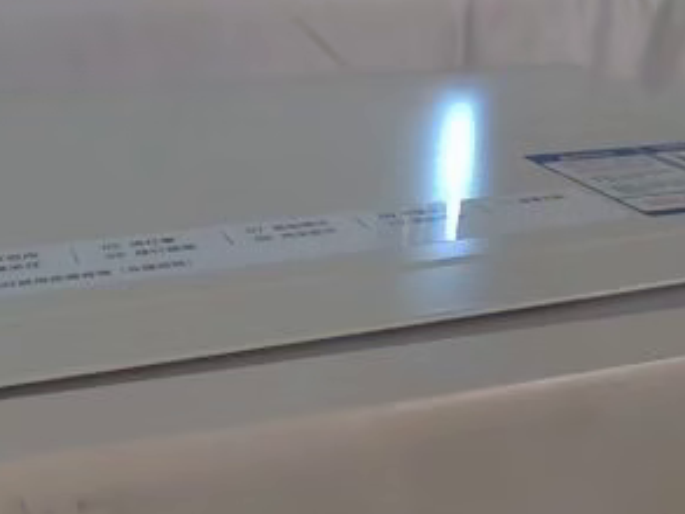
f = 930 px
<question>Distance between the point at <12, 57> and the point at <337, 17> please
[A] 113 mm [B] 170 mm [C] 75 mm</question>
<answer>B</answer>
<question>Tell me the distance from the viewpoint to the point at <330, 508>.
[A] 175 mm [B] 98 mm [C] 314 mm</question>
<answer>A</answer>
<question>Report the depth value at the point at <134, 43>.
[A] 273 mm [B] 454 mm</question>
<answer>B</answer>
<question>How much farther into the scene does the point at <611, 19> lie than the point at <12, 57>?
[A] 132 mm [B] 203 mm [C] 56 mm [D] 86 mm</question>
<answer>A</answer>
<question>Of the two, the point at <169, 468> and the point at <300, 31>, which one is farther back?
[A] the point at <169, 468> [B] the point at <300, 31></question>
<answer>B</answer>
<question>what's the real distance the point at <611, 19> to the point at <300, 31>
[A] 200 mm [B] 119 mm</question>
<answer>A</answer>
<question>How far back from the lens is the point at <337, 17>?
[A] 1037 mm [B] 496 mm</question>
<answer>B</answer>
